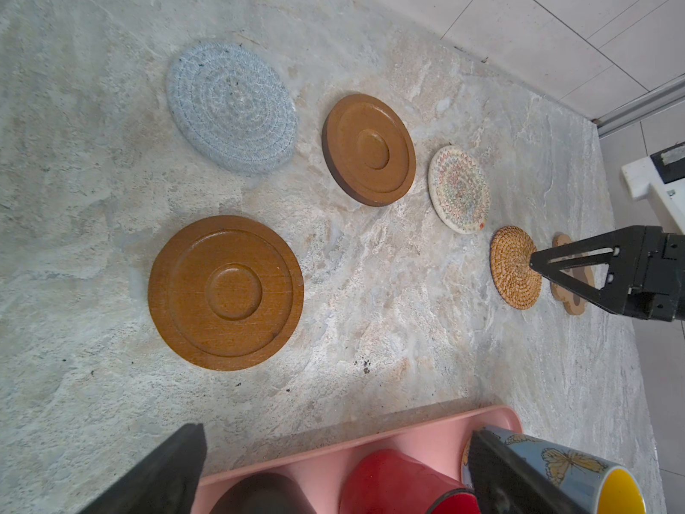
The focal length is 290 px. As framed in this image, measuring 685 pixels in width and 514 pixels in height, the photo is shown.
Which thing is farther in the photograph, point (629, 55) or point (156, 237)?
point (629, 55)

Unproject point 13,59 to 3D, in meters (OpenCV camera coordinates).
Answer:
(-0.213, -0.120, 0.190)

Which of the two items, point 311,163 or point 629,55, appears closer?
point 311,163

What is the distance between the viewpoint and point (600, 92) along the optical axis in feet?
1.883

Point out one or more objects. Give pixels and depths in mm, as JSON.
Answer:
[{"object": "paw coaster", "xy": [568, 304], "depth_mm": 437}]

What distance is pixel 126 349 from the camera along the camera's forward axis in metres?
0.187

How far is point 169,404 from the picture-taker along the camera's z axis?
7.56 inches

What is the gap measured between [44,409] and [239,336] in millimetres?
114

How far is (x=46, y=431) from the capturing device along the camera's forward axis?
0.162 m

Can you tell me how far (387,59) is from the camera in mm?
355

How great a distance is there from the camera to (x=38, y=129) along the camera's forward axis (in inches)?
7.44

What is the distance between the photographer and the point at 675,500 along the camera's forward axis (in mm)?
496

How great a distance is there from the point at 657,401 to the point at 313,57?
0.780 m

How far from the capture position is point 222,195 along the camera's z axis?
0.235 meters

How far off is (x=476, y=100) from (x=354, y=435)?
439 mm

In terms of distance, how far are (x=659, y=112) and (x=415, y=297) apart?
2.195ft

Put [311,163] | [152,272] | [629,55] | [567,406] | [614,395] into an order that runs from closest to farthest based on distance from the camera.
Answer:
[152,272] → [311,163] → [567,406] → [614,395] → [629,55]

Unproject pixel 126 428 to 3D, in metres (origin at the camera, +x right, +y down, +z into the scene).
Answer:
(-0.139, 0.103, 0.179)
